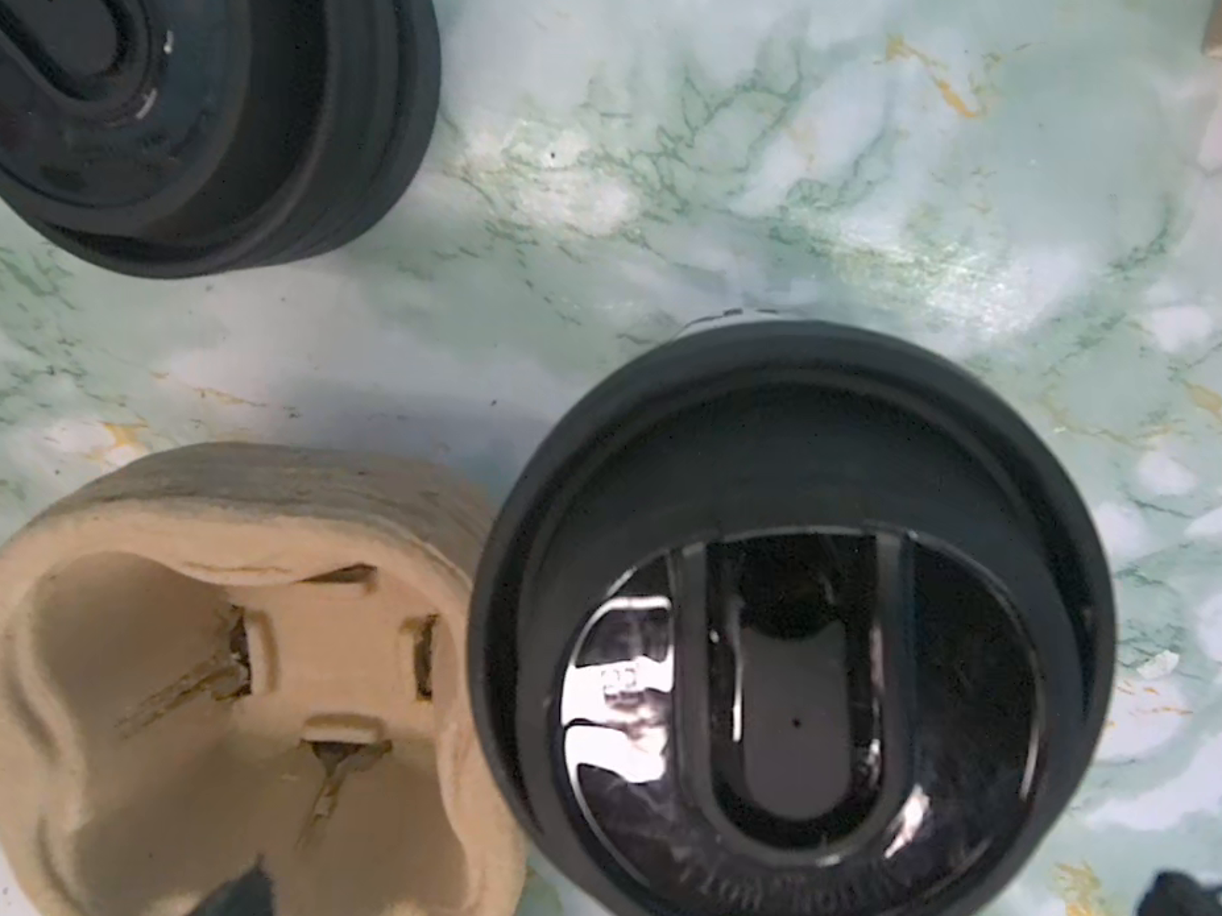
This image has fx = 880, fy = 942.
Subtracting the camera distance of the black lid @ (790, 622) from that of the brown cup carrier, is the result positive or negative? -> positive
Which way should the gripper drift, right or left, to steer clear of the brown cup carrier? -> right
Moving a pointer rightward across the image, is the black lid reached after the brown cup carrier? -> yes
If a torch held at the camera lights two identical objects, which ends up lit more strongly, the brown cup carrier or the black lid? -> the black lid
